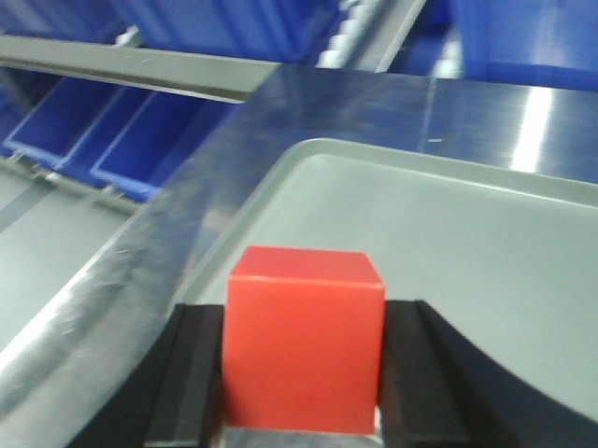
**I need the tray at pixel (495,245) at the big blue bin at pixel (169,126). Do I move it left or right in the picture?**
left

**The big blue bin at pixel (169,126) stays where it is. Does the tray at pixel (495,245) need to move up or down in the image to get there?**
up

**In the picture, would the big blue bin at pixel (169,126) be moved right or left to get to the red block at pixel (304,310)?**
right

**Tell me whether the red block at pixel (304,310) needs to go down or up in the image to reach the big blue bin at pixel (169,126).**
up

